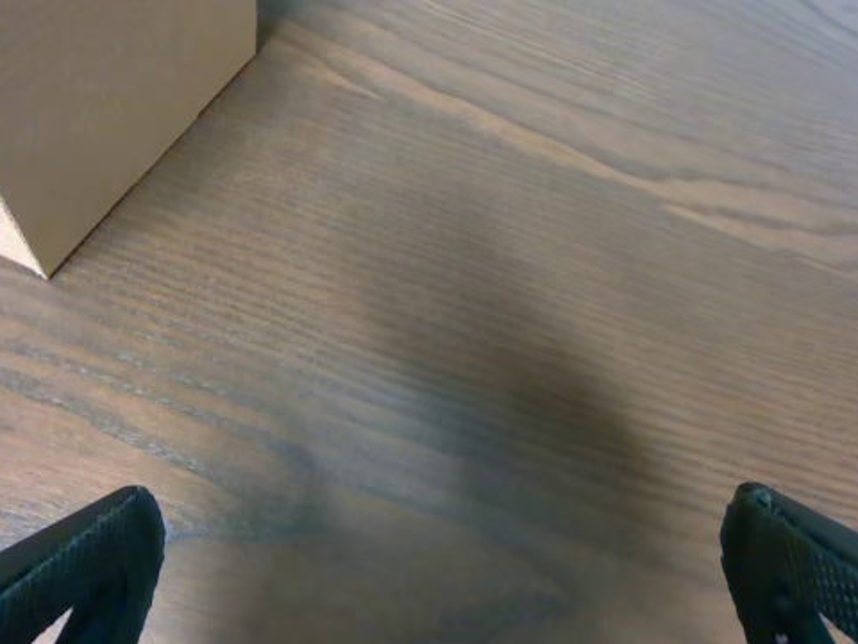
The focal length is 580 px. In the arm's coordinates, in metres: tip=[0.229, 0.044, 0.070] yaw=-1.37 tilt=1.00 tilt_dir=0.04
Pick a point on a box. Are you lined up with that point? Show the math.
Box: at (38, 95)
Going straight down, the gripper lands at: (363, 592)
Offset right in the image ≈ -0.103 m
Offset up in the image ≈ 0.108 m
Image right, in the arm's axes = (cos(yaw), sin(yaw)) = (cos(-1.37), sin(-1.37)) = (0.199, -0.980)
Image up, in the arm's axes = (-sin(yaw), cos(yaw)) = (0.980, 0.199)
Move = offset right × image right + offset up × image up = -0.103 × (0.199, -0.980) + 0.108 × (0.980, 0.199) = (0.085, 0.122) m
New position = tip + move = (0.229, 0.044) + (0.085, 0.122) = (0.314, 0.166) m
Distance to move = √(0.085² + 0.122²) = 0.149 m
Lined up (within 0.02 m)? 0.149 ≥ 0.02, so no
